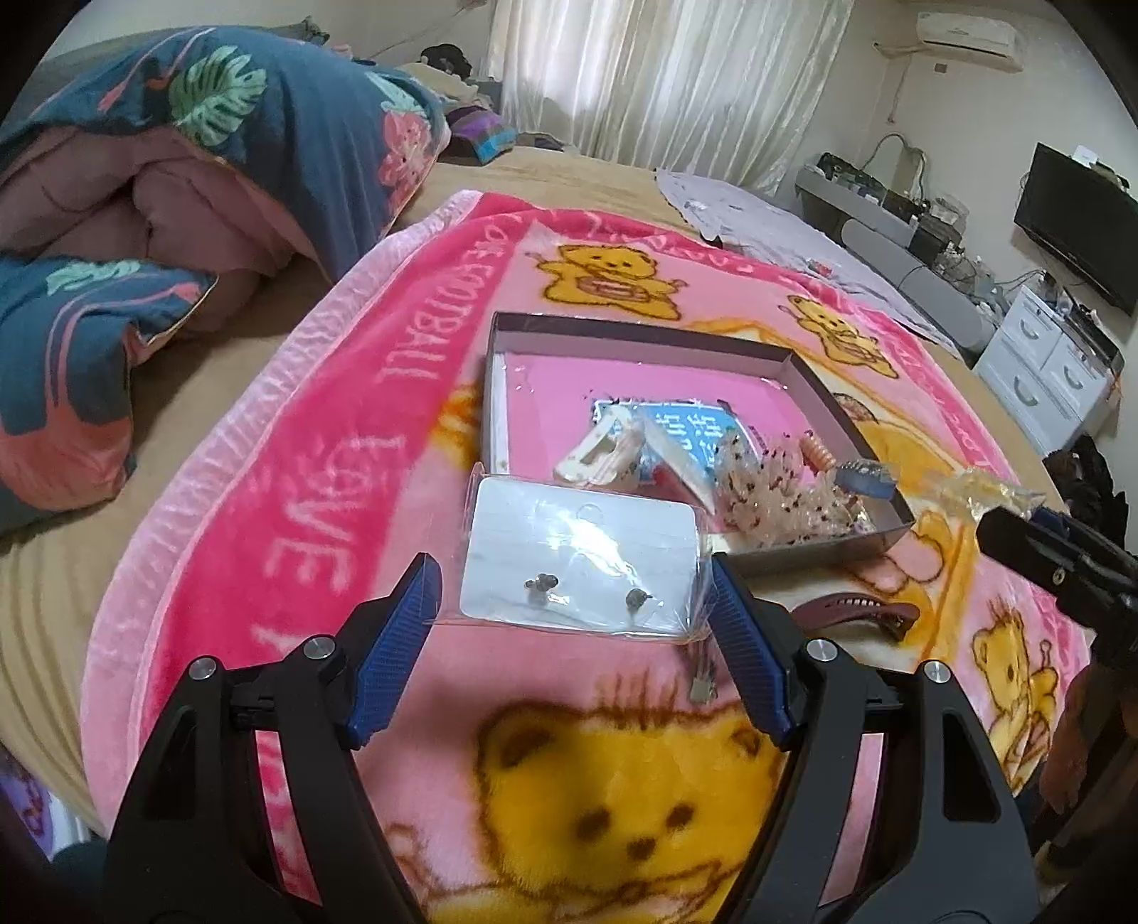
Work out how far the cream hair clip seen at [605, 451] is from the white earring card seen at [580, 547].
A. 14.6 centimetres
B. 8.8 centimetres
A. 14.6 centimetres

How far is the maroon hair clip seen at [853, 610] away from the pink teddy-bear blanket seen at [320, 463]?
A. 23.0 centimetres
B. 15.3 centimetres
C. 10.1 centimetres
D. 34.7 centimetres
D. 34.7 centimetres

What's the range from the camera to the shallow grey box seen at [640, 330]?
A. 37.4 centimetres
B. 12.2 centimetres
C. 21.4 centimetres
D. 7.0 centimetres
A. 37.4 centimetres

How much length does the white earring card seen at [580, 547] have?
A. 1.8 centimetres
B. 3.4 centimetres
C. 6.4 centimetres
D. 12.1 centimetres
C. 6.4 centimetres

